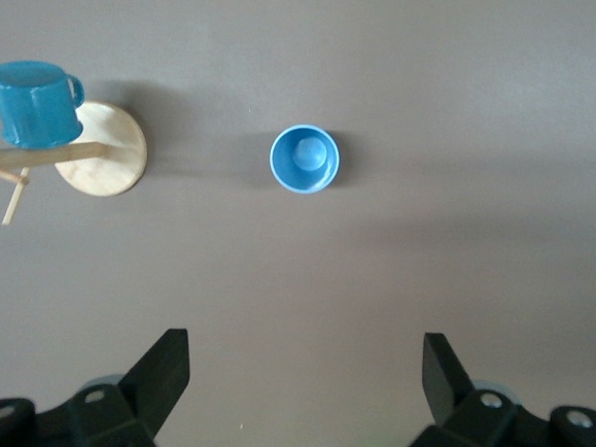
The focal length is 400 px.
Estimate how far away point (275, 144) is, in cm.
47.5
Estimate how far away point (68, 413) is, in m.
0.102
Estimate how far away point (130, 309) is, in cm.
60.8
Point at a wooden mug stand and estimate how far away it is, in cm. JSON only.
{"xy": [103, 163], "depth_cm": 55.1}
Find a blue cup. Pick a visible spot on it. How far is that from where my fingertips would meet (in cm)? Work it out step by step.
Where the fingertips would meet: pixel (306, 355), depth ≈ 16.4 cm
Blue cup: pixel (41, 97), depth ≈ 39.8 cm
Ahead = object depth - fingertip depth = 39.8 - 16.4 = 23.4 cm
Right of the fingertips ≈ -28.2 cm
Down from the fingertips ≈ -17.0 cm
Distance = √(ahead² + right² + down²) = √(23.4² + (-28.2)² + (-17.0)²) = 40.4 cm
